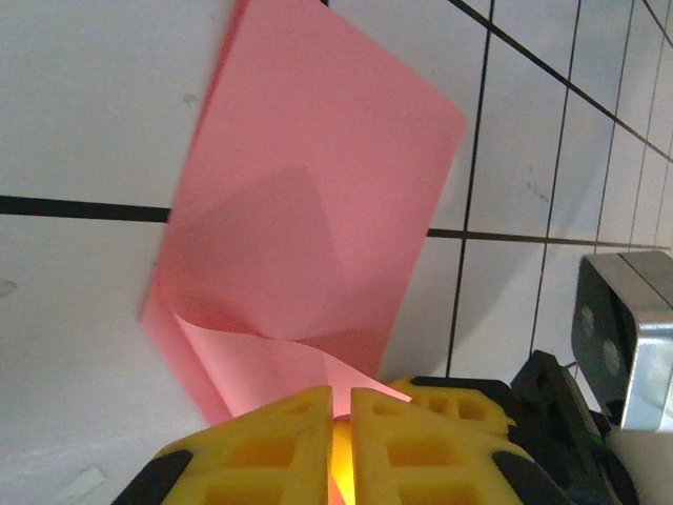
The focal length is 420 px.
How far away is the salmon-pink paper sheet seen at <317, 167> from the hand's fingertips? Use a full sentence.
The gap from the gripper tips to the salmon-pink paper sheet seen at <317, 167> is around 3.1in.
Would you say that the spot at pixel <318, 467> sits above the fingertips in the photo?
No.
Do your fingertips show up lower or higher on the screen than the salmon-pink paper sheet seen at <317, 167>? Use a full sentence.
In the picture, the fingertips appear lower than the salmon-pink paper sheet seen at <317, 167>.
